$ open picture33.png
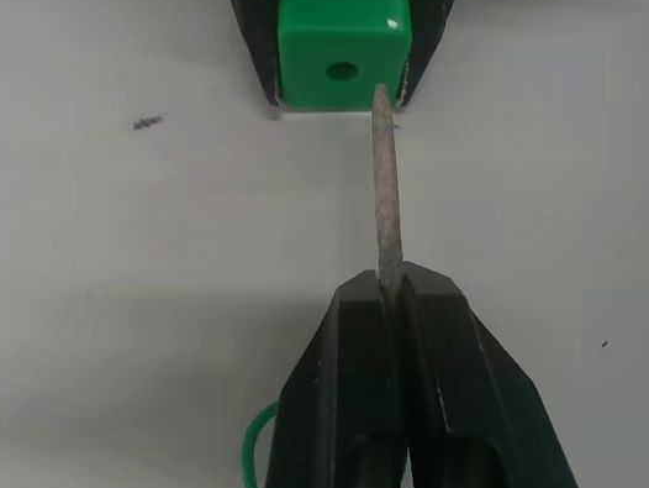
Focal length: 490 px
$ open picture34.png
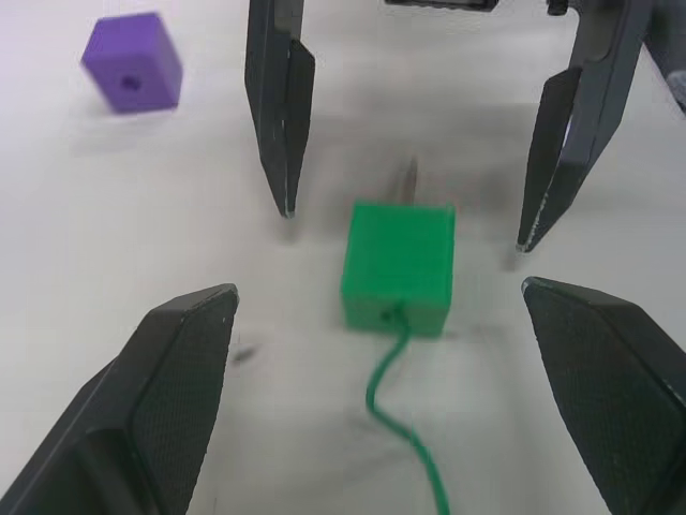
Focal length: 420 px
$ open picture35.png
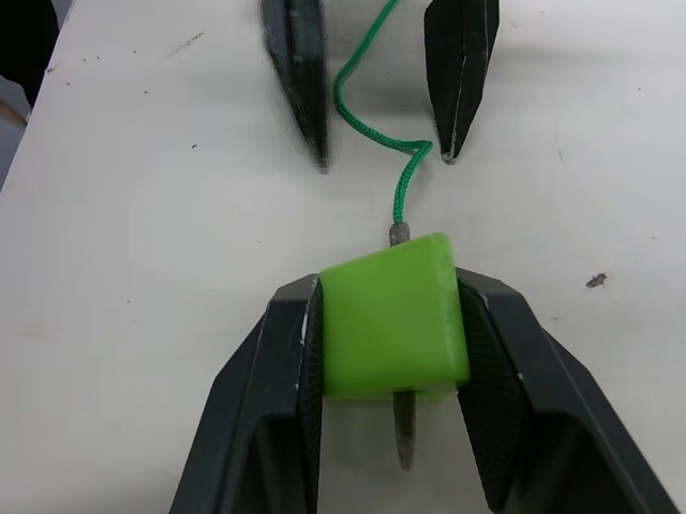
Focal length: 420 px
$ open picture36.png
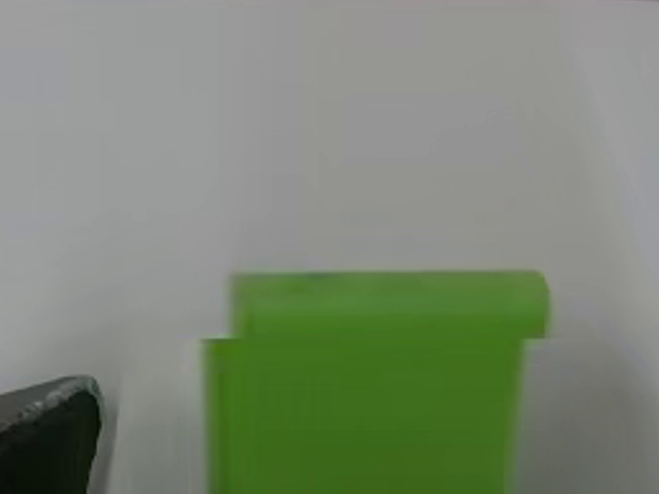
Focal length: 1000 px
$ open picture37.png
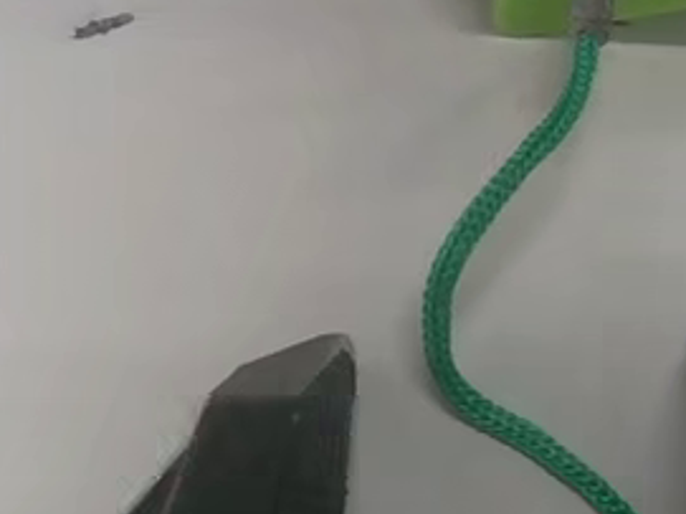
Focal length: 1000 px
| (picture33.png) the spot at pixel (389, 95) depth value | 11.4 centimeters |
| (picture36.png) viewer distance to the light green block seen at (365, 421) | 9.8 centimeters |
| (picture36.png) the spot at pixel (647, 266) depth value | 14.3 centimeters |
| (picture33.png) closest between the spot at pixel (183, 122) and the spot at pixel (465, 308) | the spot at pixel (465, 308) |
